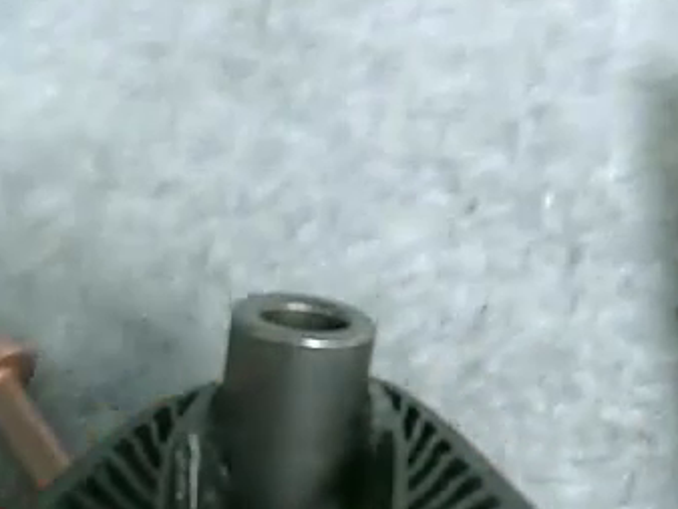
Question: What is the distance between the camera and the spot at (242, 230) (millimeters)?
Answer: Somewhere near 221mm.

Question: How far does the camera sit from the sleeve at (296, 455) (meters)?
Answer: About 0.115m from the camera.

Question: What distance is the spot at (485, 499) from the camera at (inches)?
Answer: 4.0in or so.

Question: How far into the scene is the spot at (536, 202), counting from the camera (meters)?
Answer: 0.231m from the camera.

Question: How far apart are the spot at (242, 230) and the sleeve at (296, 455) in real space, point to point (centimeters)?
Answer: I get 11.2cm.

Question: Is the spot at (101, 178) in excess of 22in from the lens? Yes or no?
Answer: No

